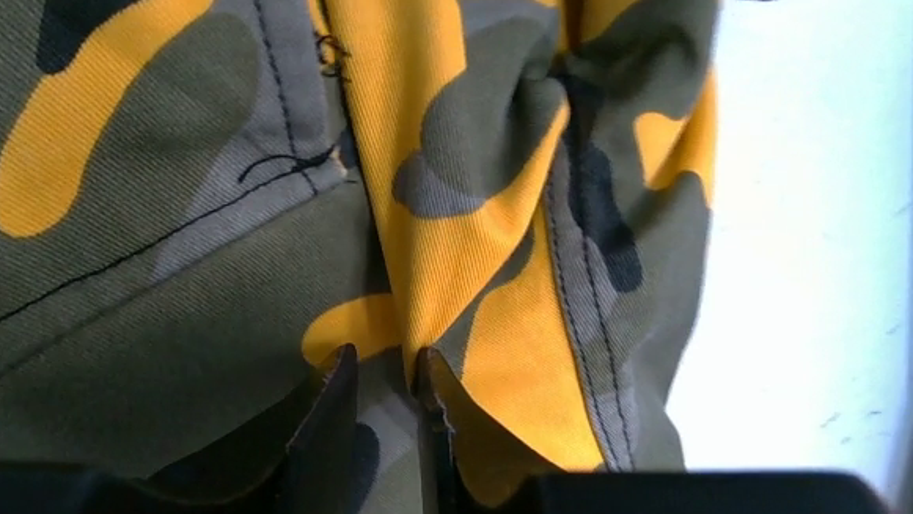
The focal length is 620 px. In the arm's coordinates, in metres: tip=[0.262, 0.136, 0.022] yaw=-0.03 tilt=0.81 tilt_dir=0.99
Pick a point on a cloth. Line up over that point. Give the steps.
Cloth: pixel (223, 145)
Going straight down, the gripper lands at: (383, 362)
Error right in the picture ≈ -0.038 m
Error up in the picture ≈ 0.051 m
Picture right, in the arm's axes = (cos(yaw), sin(yaw)) = (cos(-0.03), sin(-0.03)) = (1.000, -0.030)
Picture up, in the arm's axes = (-sin(yaw), cos(yaw)) = (0.030, 1.000)
Move = error right × picture right + error up × picture up = -0.038 × (1.000, -0.030) + 0.051 × (0.030, 1.000) = (-0.036, 0.052) m
New position = tip + move = (0.262, 0.136) + (-0.036, 0.052) = (0.226, 0.188) m
Length of the move = √((-0.036)² + 0.052²) = 0.063 m
Lined up already (within 0.02 m)? 0.063 ≥ 0.02, so no
